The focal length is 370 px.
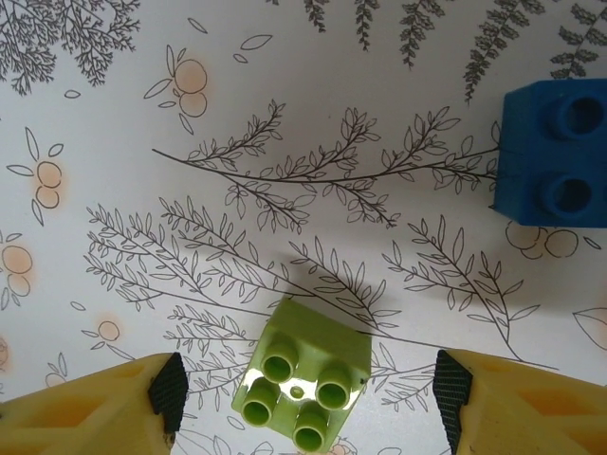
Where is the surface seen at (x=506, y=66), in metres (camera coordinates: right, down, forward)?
(0.052, -0.041, 0.094)

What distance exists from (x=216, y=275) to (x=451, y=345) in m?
0.077

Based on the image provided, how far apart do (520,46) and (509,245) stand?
5.2 cm

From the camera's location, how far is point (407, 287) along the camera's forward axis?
11.1 centimetres

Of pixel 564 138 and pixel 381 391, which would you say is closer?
pixel 564 138

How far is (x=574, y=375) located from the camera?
0.108 metres

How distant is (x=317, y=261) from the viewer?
11.5 cm

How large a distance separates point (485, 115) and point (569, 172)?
0.027m

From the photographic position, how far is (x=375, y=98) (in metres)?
0.101

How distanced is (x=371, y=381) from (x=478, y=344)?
35 mm

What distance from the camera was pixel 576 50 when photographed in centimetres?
9.1

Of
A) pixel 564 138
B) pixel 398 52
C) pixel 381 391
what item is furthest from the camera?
pixel 381 391

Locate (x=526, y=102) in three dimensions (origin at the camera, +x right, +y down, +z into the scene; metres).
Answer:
(0.050, -0.028, 0.083)

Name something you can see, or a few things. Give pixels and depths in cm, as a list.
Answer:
- loose lime brick [302, 384]: 10.2 cm

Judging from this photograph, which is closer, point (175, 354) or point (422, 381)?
point (175, 354)

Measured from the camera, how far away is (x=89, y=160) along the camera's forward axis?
0.397ft

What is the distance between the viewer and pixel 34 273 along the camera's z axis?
135mm

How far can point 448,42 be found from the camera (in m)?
0.095
